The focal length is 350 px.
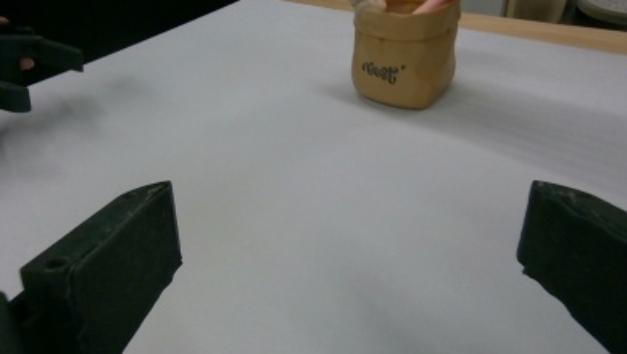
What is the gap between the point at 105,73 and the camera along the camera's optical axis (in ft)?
1.55

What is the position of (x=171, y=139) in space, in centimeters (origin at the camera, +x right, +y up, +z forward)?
(-12.8, 3.4, 31.7)

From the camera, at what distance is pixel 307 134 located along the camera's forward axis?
284 millimetres

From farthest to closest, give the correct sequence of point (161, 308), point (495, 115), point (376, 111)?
1. point (376, 111)
2. point (495, 115)
3. point (161, 308)

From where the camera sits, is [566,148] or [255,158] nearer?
[566,148]

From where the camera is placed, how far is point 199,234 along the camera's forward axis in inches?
8.82

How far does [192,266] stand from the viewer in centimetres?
20.6

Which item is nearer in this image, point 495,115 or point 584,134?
point 584,134

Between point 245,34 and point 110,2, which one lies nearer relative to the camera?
point 245,34

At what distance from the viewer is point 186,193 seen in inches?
10.08

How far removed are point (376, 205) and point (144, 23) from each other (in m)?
1.23

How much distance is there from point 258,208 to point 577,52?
30.9 cm

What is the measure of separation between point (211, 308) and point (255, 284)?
2.5cm

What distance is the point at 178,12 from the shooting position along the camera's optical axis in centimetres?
120.7

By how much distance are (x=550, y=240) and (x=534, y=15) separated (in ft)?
5.62

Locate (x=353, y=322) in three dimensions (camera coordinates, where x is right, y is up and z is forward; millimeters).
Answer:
(19, -68, 164)

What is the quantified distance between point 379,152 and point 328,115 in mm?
69

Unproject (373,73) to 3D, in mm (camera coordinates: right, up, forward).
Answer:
(47, 82, 275)

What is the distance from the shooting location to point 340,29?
17.28 inches

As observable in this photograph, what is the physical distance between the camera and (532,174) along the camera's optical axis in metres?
0.21

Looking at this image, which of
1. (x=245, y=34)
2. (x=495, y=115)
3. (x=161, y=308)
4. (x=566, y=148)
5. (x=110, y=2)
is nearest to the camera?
(x=161, y=308)

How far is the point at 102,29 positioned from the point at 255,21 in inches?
32.29

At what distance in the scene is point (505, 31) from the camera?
1.301 feet
